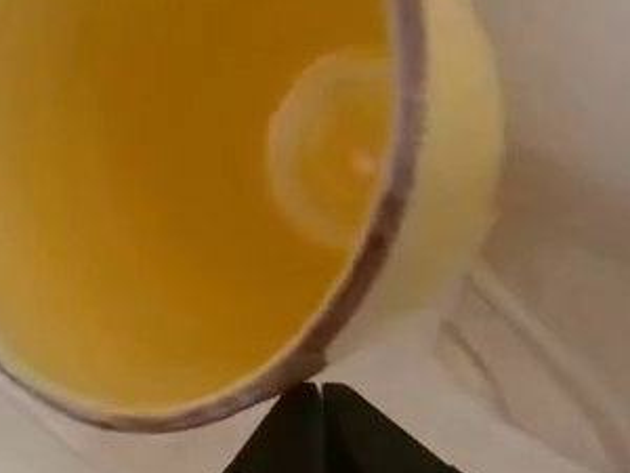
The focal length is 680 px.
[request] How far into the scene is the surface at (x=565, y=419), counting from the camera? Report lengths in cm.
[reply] 16.4 cm
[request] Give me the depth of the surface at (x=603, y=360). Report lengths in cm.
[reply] 16.0 cm
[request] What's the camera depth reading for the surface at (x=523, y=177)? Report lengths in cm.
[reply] 16.7 cm
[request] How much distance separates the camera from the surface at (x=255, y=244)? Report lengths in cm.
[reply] 16.5 cm
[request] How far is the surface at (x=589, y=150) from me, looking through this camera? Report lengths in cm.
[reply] 16.1 cm
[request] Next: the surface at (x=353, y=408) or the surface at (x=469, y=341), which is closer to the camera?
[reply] The surface at (x=353, y=408)
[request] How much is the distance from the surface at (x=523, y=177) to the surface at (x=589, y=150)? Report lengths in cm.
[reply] 1.5 cm
